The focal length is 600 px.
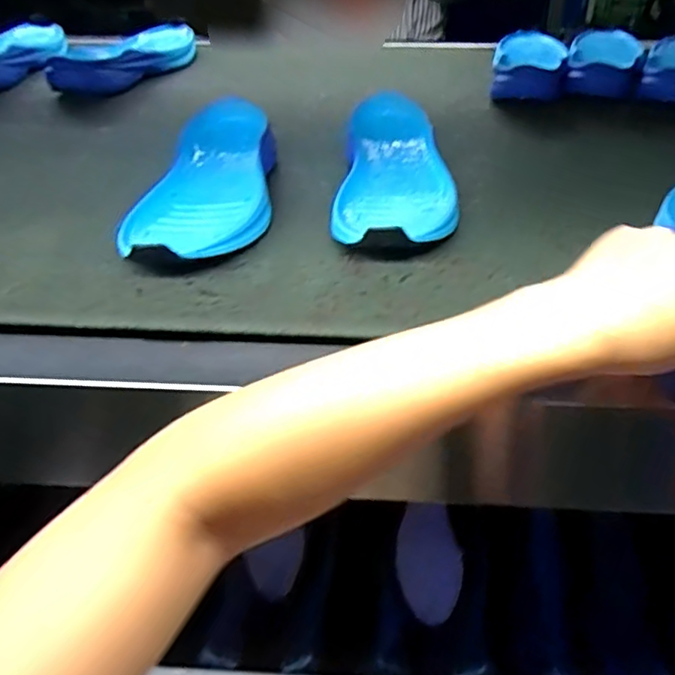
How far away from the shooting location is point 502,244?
18.75 inches

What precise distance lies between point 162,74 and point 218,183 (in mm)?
443

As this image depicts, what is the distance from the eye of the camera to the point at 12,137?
71.6 cm

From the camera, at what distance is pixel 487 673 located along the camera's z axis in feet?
2.116

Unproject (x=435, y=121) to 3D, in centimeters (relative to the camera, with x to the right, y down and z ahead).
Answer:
(10.9, -23.5, 64.7)

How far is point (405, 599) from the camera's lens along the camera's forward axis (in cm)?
69.5

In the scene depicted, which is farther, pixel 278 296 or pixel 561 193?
pixel 561 193

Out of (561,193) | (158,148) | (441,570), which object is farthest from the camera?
(158,148)

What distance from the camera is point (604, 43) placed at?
2.765 feet

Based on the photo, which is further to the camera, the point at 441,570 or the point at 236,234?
the point at 441,570

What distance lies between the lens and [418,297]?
0.410 metres

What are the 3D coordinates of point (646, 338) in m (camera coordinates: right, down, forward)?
(0.136, 0.000, 0.251)

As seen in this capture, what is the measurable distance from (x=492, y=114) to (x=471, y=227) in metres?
0.296

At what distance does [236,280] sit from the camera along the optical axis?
439mm

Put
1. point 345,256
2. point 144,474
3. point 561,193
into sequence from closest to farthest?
1. point 144,474
2. point 345,256
3. point 561,193

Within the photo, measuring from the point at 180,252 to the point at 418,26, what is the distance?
4.203 ft

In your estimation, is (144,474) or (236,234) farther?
(236,234)

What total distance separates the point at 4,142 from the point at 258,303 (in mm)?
472

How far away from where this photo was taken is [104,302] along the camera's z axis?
1.374ft

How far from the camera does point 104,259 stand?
483 millimetres

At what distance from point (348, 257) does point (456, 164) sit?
19.3cm

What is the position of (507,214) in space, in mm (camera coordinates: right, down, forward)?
(151, -109, 520)

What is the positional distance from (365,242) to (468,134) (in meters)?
0.290
